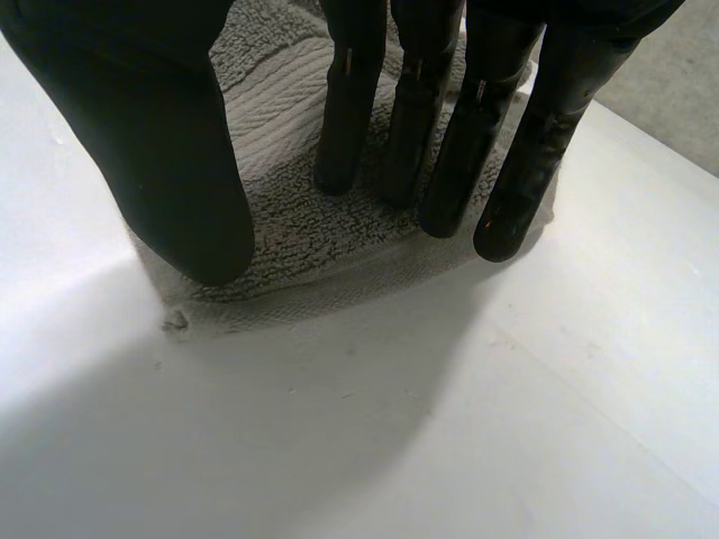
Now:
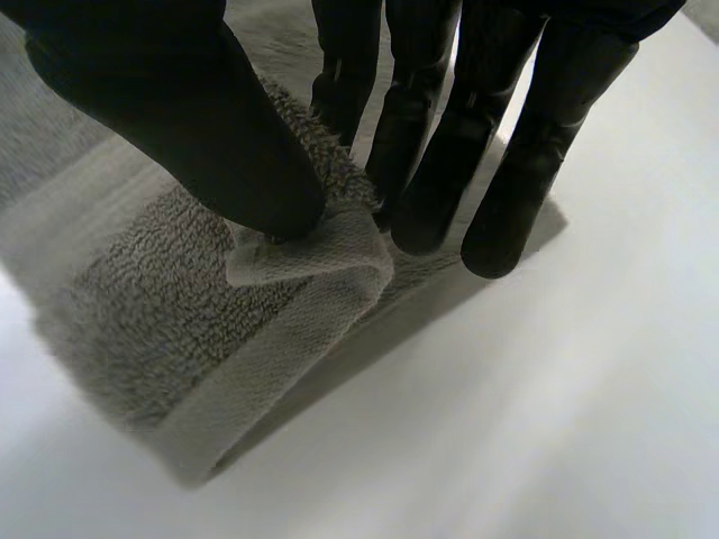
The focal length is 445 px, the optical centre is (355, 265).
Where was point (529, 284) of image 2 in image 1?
[608, 366]
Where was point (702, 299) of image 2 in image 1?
out of view
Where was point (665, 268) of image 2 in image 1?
out of view
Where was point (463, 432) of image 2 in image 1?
out of view
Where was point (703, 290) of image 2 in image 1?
out of view
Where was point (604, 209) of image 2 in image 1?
[644, 277]
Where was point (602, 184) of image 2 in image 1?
[631, 254]
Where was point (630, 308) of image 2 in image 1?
[717, 380]
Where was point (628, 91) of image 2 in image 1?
[613, 171]
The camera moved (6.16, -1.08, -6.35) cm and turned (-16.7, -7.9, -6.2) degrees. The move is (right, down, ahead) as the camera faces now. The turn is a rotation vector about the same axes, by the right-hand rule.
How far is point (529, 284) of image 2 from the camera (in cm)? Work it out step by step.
Match in image 1: (608, 366)
Lens distortion: small
Without the rotation = (608, 366) rotated by (16.7, 7.9, 6.2) degrees = (680, 269)
Parallax in x = 680 - 529 = 151 px
Pixels from centre = 680 - 355 = 325 px
Depth = (focal length * move right - pixels from centre * move ahead) / parallax = (445 * 6.16 - 325 * (-6.35)) / 151 = (2741.2 - (-2063.75)) / 151 = 4804.95 / 151 = 31.8 cm
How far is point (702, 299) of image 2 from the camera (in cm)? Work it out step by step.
Match in image 1: out of view, so can't triangulate
Depth by eye: about 33.9 cm
